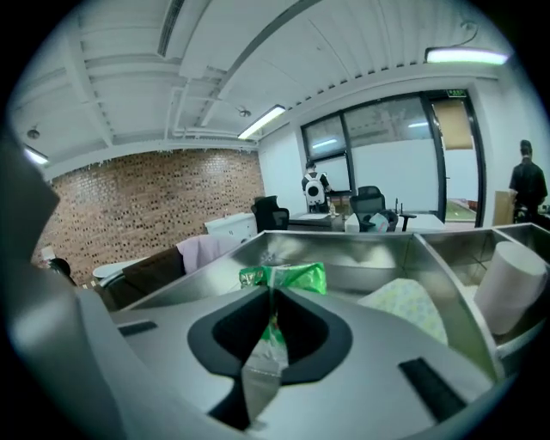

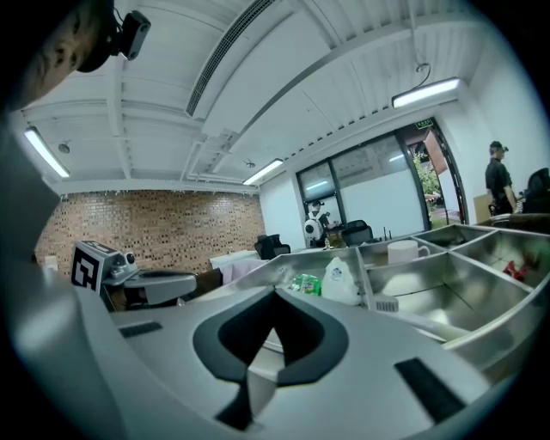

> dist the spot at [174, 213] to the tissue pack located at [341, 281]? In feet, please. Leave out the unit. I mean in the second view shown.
11
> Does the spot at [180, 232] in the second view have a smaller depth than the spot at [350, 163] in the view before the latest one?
No.
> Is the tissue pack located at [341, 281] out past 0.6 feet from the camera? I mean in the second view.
Yes.
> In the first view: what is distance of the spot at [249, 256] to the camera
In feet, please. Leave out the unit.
1
